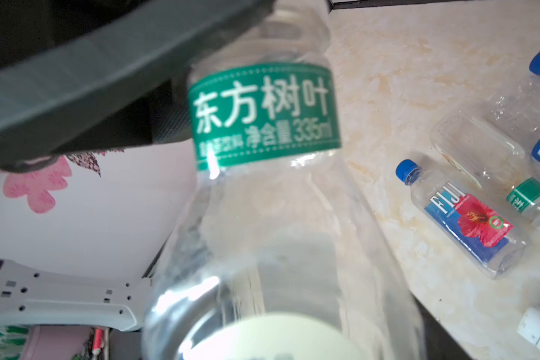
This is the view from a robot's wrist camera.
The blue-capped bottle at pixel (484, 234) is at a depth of 27.3 centimeters.
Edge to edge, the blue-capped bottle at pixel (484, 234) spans 5.1 centimeters.
